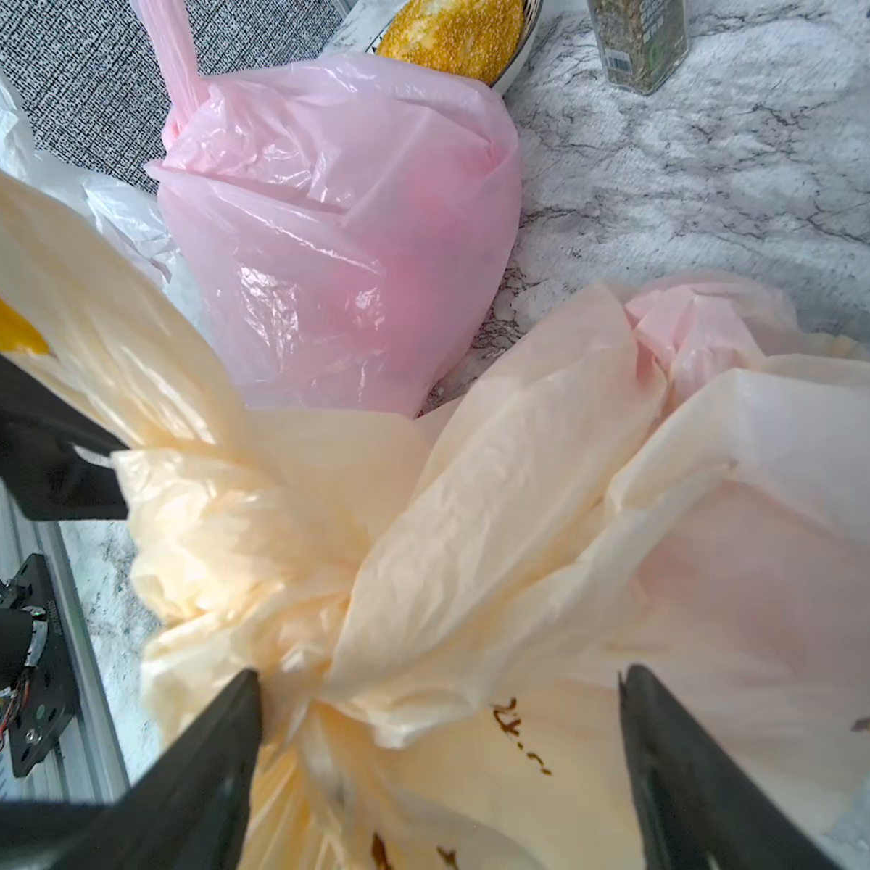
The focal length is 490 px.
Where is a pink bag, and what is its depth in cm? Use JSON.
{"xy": [338, 173], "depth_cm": 27.3}
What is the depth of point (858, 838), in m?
0.167
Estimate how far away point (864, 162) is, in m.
0.255
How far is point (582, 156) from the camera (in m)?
0.356
